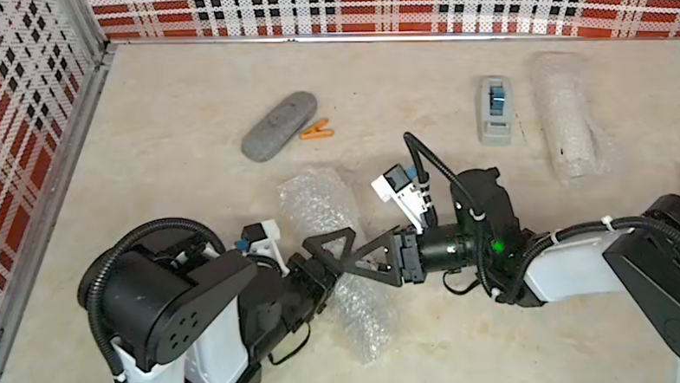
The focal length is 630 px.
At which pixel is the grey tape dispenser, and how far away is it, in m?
(495, 94), 1.081 m
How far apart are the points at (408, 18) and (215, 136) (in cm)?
45.1
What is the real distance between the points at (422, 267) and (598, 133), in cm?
40.3
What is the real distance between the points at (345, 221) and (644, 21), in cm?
74.6
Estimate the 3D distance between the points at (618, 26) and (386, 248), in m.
0.744
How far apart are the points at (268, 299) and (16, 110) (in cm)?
58.0
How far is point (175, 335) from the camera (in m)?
0.503
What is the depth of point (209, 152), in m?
1.068
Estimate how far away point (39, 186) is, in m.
1.082
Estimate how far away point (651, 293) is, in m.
0.512
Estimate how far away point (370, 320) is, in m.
0.813
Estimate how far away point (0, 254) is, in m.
0.965
